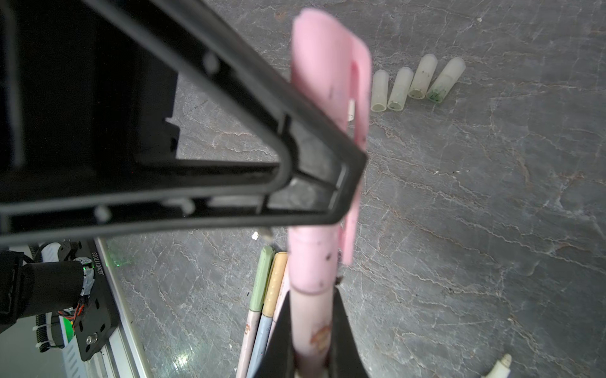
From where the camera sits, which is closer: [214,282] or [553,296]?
[553,296]

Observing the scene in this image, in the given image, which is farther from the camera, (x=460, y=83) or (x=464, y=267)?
(x=460, y=83)

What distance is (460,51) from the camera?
20.4cm

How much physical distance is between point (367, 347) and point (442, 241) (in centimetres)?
10.4

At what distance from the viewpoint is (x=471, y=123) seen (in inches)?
7.38

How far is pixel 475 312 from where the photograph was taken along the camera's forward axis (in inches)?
6.26

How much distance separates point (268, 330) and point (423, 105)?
25.1 cm

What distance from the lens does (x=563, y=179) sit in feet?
0.515

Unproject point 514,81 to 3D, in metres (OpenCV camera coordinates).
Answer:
(0.173, -0.080, 0.182)

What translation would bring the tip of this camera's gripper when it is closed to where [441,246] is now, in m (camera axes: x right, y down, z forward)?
(0.108, -0.001, 0.082)

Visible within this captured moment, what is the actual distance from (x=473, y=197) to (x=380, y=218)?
0.245 feet

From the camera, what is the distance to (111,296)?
308mm

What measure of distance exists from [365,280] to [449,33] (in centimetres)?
23.8

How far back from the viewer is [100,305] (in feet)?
0.977

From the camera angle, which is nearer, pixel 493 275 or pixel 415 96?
pixel 493 275

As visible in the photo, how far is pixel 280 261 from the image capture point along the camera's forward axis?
8.42 inches

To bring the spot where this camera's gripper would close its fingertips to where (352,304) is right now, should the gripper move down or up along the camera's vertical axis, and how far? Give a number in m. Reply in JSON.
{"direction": "down", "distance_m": 0.052}

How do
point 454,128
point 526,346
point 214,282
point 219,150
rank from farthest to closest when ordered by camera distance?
1. point 219,150
2. point 214,282
3. point 454,128
4. point 526,346

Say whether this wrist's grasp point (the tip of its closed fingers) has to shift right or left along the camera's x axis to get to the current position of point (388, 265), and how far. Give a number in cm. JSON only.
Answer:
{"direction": "right", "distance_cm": 6.9}

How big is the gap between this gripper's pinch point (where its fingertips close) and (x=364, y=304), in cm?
11.6

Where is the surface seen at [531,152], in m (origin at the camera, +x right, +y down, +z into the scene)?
(0.172, -0.021, 0.167)

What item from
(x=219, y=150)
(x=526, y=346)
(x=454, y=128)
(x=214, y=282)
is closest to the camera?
(x=526, y=346)

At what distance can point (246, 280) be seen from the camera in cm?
23.6

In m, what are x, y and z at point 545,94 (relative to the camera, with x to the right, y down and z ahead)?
(0.189, -0.065, 0.172)

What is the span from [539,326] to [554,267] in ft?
0.128

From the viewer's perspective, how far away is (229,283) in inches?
9.58

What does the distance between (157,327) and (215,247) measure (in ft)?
0.400
